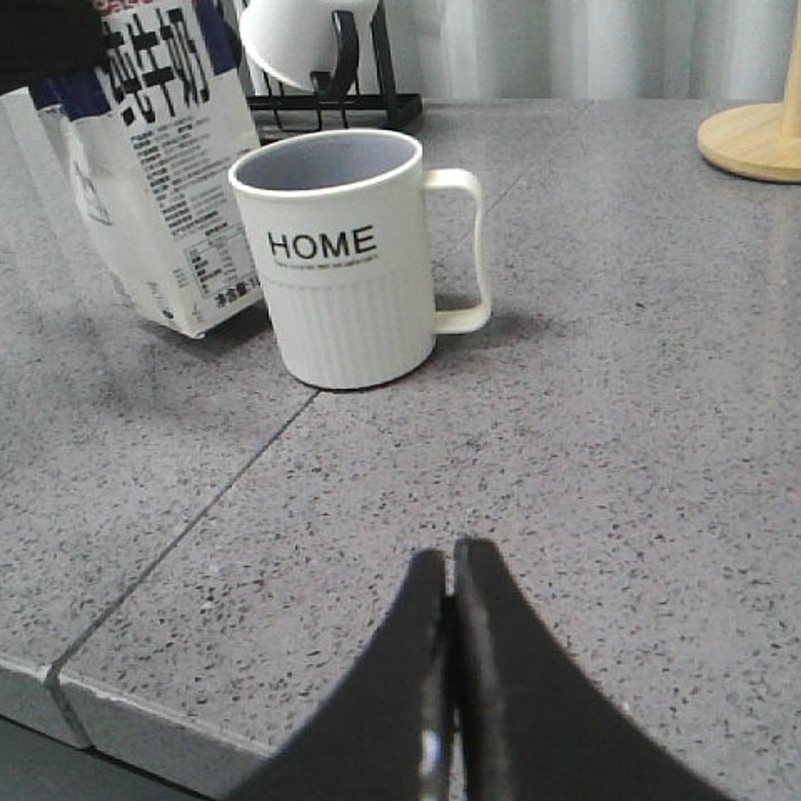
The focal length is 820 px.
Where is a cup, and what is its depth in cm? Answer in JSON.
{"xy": [332, 207], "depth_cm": 32.3}
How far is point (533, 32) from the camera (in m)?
0.74
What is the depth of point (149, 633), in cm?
27.0
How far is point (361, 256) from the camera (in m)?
0.34
